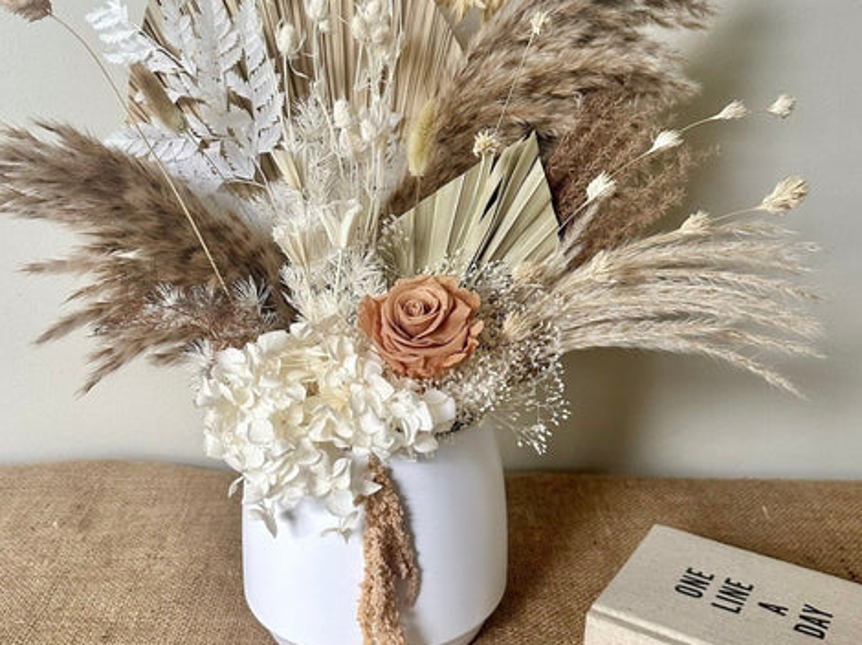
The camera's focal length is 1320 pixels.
[request] What's the depth of the dried flower stem @ <151, 147> in this frame? Give it in mm. Number only.
[reply] 728
[request] What's the depth of the dried white hydrangea @ <312, 418> in this frame? Give it in mm. Number only.
[reply] 664
[request] What's the depth of the surface at <442, 627> in this frame? Give it in mm. Number only.
[reply] 717
[request] What's the depth of the beige pampas plume @ <591, 70> in this frame? Give it in mm. Number only.
[reply] 727
[request] What's the depth of the white ceramic vase @ <334, 565> in this frame? Give it in mm. Number only.
[reply] 697
[request] What's the depth of the surface at <582, 383> in this frame? Give it in mm. Number only.
[reply] 922
[request] Please report the distance between the lens and the surface at <578, 592>. Give it in mm. Number only.
[reply] 799
[request] Depth estimate for the surface at <851, 594>, please. Give it in mm. Number only.
[reply] 727
